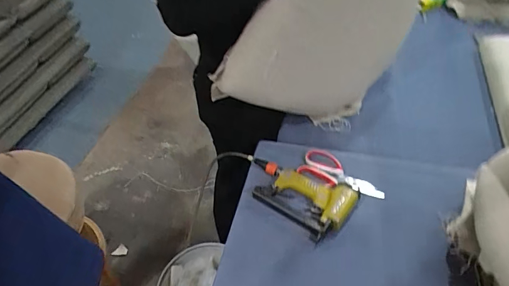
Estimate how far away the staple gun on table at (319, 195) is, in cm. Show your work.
Endpoints: (253, 159), (346, 220)
Actual span ≈ 24.2 cm
Apparent span = √((346 − 253)² + (220 − 159)²) = 111 px
Focal length ≈ 390 px
Distance from the camera = focal length × actual span / apparent span = 390 × 24.2 / 111 = 85.0 cm
